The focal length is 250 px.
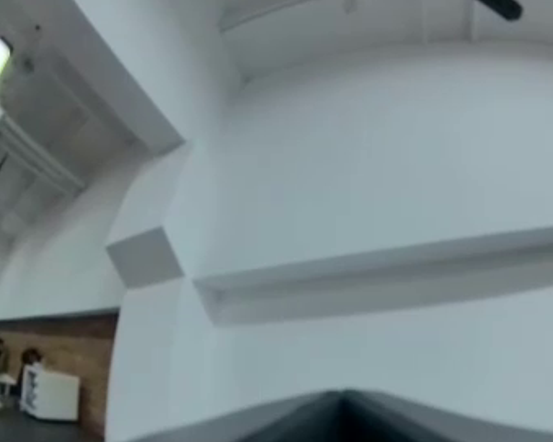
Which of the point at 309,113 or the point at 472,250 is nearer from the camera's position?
the point at 472,250

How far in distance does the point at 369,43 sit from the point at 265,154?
1236mm

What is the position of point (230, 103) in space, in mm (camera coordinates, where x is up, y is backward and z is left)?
(793, -1673, 325)

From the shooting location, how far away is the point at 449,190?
669 mm

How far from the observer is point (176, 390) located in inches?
27.30

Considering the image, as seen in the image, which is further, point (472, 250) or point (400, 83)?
point (400, 83)

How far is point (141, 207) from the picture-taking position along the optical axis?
1.051 metres

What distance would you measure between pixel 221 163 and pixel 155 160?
1.118 ft

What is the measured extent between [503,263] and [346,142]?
76.3cm

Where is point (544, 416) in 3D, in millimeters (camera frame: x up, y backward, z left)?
(-525, -279, -718)

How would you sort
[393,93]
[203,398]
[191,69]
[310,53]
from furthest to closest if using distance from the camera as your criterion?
1. [310,53]
2. [191,69]
3. [393,93]
4. [203,398]

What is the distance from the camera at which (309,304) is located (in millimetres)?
826

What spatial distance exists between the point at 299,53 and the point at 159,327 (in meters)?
1.910

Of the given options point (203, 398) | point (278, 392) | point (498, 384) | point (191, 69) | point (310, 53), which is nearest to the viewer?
point (498, 384)

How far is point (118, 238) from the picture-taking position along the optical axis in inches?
39.57

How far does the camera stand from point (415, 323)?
62.5cm

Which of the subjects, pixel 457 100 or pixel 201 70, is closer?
pixel 457 100

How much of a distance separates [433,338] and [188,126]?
4.580ft

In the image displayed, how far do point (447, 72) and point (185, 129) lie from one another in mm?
1395

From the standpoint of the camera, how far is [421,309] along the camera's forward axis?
0.641 m

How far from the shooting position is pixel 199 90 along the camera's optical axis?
138.1 cm

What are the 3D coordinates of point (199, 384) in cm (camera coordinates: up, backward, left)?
(-56.9, -77.8, 30.5)

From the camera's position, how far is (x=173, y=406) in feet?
2.146
